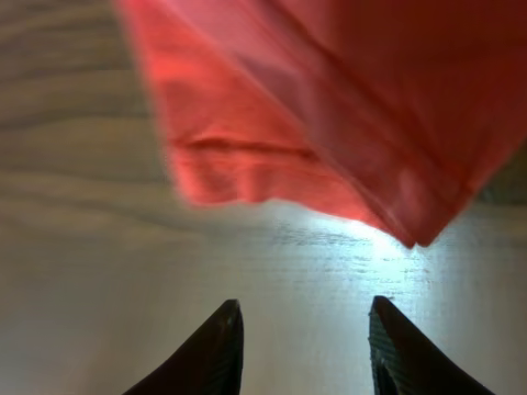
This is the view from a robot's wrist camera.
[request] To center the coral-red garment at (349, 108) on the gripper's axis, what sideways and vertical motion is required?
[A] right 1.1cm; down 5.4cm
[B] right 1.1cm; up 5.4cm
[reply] B
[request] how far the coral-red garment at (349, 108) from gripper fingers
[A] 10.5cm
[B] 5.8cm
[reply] B
